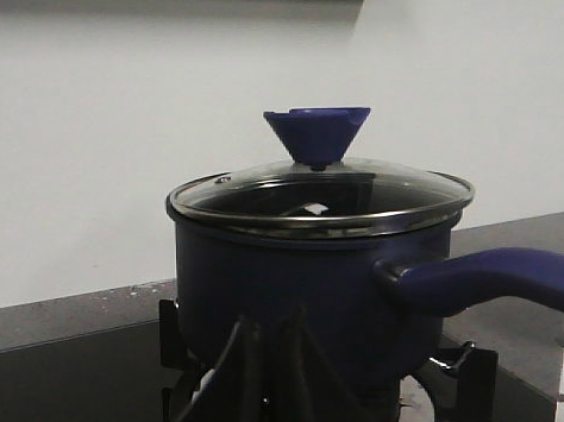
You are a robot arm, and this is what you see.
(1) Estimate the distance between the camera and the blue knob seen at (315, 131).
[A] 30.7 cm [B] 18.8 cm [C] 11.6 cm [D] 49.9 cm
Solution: [A] 30.7 cm
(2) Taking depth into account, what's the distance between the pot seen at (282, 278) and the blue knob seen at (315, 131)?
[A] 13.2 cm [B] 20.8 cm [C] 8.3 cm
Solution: [C] 8.3 cm
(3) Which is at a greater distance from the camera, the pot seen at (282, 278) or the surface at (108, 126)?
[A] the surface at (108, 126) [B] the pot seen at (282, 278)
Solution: [A] the surface at (108, 126)
